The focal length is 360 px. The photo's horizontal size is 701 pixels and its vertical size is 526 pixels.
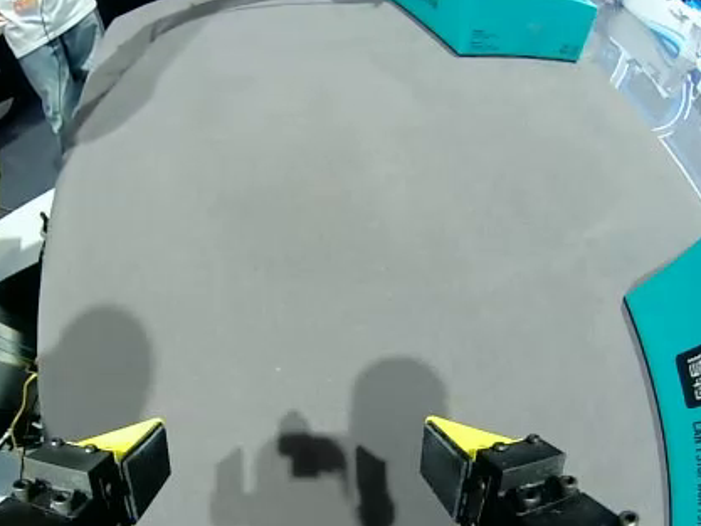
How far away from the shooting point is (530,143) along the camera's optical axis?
38.8 centimetres

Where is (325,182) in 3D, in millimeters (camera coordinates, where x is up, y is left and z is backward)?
(81, 24, -349)

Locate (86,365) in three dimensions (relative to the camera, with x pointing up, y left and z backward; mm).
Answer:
(-93, 246, -257)

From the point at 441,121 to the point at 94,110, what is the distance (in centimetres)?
52.5

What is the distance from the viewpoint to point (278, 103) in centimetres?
40.8

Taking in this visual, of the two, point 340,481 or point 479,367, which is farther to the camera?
point 479,367

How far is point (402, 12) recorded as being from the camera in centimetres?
54.7

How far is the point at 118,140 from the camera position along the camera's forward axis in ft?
1.28

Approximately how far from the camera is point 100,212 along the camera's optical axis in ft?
1.10

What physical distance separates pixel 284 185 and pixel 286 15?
432 millimetres

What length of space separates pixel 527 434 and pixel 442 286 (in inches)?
5.79

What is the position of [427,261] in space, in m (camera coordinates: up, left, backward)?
(0.002, -0.069, -0.311)

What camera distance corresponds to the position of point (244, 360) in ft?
0.88

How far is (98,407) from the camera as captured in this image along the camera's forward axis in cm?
24.0

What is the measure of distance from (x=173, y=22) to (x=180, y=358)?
0.71 metres

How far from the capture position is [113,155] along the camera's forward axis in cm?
37.8

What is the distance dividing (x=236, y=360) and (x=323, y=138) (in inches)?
9.87

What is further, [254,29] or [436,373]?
[254,29]

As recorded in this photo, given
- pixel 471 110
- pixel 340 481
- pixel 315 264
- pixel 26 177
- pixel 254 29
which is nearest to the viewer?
pixel 340 481

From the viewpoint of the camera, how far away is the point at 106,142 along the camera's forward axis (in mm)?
393

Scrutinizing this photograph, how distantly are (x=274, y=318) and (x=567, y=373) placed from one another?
265 mm

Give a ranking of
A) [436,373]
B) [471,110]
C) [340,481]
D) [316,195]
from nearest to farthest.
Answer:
[340,481], [436,373], [316,195], [471,110]

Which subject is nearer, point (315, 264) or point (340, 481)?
point (340, 481)
